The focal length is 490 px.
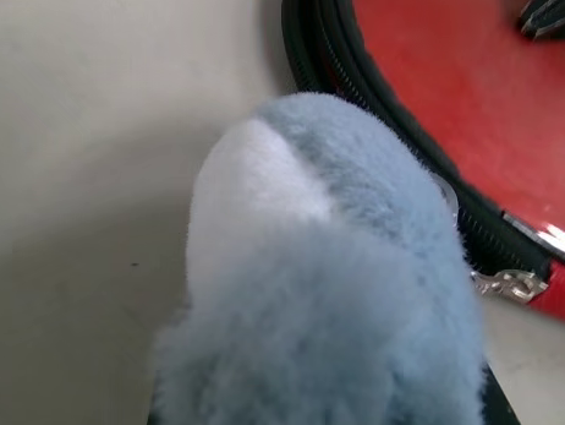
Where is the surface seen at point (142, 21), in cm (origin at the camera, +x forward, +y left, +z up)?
(14.0, 4.2, 5.7)

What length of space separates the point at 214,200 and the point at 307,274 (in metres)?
0.023

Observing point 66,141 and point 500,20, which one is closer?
point 66,141

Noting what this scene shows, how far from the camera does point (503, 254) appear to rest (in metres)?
0.120

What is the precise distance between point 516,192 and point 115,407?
4.57 inches

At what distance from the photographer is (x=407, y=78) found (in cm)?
14.1

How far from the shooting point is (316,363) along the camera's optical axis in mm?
61

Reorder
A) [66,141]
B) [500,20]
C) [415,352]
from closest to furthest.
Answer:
[415,352], [66,141], [500,20]

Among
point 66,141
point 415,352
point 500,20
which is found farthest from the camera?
point 500,20

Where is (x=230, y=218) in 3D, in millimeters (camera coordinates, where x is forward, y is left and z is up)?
(76, 8, -1)

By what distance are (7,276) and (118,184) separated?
34mm

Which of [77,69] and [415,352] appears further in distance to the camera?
[77,69]

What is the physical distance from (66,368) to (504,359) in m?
0.109

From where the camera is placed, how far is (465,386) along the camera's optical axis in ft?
0.221

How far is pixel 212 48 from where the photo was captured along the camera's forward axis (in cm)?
14.4

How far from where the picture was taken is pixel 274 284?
66 mm

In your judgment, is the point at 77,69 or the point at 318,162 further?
the point at 77,69

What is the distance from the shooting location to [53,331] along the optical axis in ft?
0.347

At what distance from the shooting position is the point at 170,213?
0.124 meters

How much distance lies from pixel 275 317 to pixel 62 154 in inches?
3.32

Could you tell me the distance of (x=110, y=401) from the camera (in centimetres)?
10.5

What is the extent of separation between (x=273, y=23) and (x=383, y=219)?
10.4 cm

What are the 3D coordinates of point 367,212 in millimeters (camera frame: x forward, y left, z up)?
(73, -12, 0)
